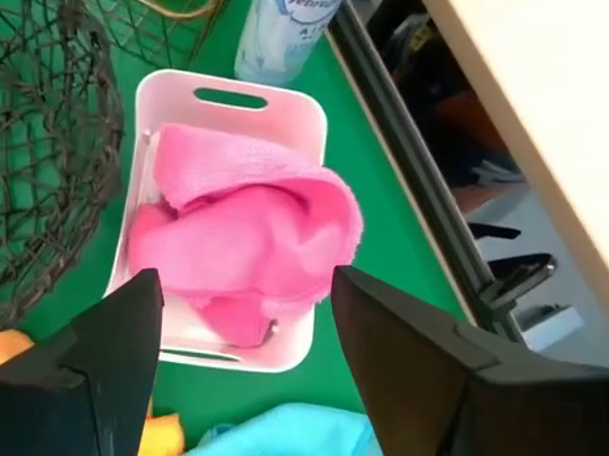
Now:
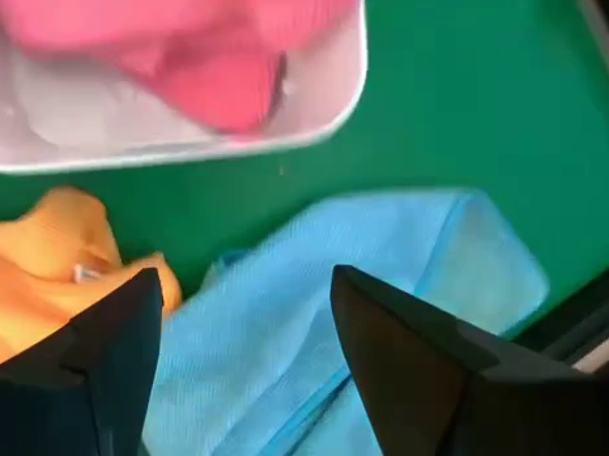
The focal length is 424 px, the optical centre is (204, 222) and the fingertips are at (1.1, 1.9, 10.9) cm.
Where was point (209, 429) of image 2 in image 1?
out of view
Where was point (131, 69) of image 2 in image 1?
[193, 304]
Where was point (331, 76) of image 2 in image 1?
[295, 338]
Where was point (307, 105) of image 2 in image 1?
[281, 348]
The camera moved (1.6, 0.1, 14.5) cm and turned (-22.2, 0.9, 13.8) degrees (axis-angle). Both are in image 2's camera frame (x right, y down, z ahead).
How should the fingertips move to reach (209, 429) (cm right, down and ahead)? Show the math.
Match in image 1: out of view, so can't triangulate
Depth ~ 22.4 cm
Right of the camera = (x - centre x) * depth / focal length = (209 - 204) * 22.4 / 424 = 0.3 cm
Down from the camera = (y - centre y) * depth / focal length = (429 - 222) * 22.4 / 424 = 10.9 cm
From the fingertips = (right, down, depth) - fingertips = (0.3, 10.9, 22.4) - (1.1, 1.9, 10.9) = (-0.8, 9.0, 11.5) cm
Between the fingers? no
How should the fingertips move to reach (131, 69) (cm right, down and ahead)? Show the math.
Match in image 1: (193, 304)
Lens distortion: small
Corrected for the turn = (193, 304) rotated by (22.2, -0.9, -13.8) degrees = (186, 140)
Shift in y = 140 - 69 = 71 px
Pixels from centre = 140 - 222 = -82 px
Depth = (focal length * move down - pixels from centre * move ahead) / shift = (424 * 0.1 - (-82) * 14.5) / 71 = (42.4 - (-1189)) / 71 = 1231.4 / 71 = 17.3 cm
Right of the camera = (x - centre x) * depth / focal length = (131 - 204) * 17.3 / 424 = -3.0 cm
Down from the camera = (y - centre y) * depth / focal length = (69 - 222) * 17.3 / 424 = -6.2 cm
From the fingertips = (right, down, depth) - fingertips = (-3.0, -6.2, 17.3) - (1.1, 1.9, 10.9) = (-4.1, -8.1, 6.4) cm
Between the fingers? no
